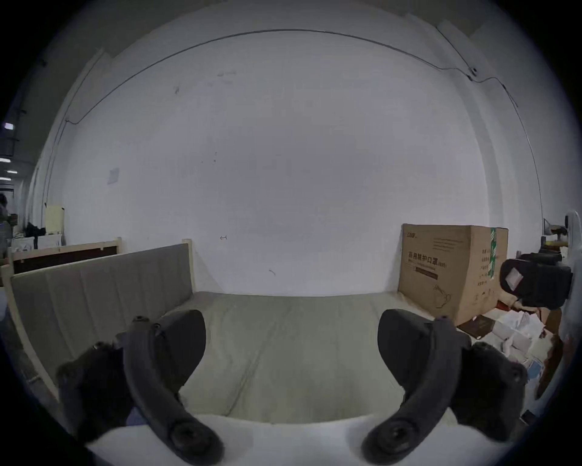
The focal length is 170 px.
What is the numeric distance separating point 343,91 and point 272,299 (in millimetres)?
1646

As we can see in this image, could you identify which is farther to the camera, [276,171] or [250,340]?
[276,171]

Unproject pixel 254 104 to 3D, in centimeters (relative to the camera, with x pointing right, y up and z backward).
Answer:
(-27.5, 96.7, -104.1)

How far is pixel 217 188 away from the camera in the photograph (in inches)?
42.40

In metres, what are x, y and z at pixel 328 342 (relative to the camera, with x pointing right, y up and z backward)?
(0.150, -0.435, -0.593)

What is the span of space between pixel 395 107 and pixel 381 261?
1.288 meters

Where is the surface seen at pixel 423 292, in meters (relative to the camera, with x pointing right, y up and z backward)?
(0.791, -0.353, -0.800)

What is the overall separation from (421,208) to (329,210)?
0.765 metres

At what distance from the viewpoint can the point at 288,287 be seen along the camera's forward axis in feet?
3.622

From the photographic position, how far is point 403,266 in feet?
3.455

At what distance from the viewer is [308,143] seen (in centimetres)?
106.0

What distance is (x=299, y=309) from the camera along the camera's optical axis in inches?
35.71

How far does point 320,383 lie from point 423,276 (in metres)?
0.851

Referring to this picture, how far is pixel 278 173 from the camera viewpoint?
1073 mm

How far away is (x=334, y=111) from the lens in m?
1.043

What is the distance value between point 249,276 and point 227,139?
0.974 metres

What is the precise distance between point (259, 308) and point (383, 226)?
3.146ft

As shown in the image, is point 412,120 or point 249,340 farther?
point 412,120

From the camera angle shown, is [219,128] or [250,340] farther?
[219,128]

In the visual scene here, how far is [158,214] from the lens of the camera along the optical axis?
1082 millimetres

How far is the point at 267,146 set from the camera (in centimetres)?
106.2
